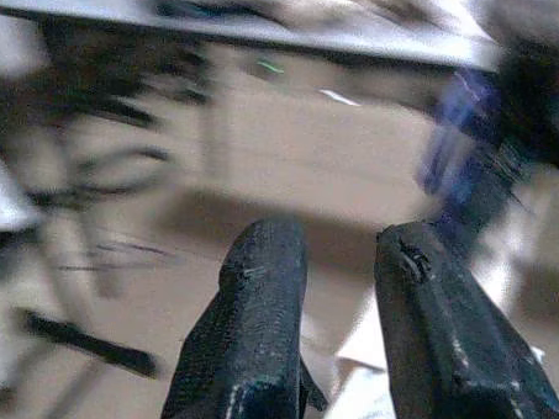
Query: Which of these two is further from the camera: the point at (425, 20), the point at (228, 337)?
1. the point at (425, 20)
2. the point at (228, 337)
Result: 1. the point at (425, 20)
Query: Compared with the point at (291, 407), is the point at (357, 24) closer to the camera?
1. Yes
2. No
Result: 2. No
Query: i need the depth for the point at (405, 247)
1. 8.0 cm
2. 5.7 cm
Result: 1. 8.0 cm
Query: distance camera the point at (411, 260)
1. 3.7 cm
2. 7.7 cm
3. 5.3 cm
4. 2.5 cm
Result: 2. 7.7 cm
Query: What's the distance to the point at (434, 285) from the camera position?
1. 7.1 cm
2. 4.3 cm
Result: 1. 7.1 cm
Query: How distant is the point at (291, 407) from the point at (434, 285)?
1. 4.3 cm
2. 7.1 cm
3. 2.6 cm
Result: 3. 2.6 cm
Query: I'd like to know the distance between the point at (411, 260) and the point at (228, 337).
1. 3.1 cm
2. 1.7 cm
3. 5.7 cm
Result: 1. 3.1 cm
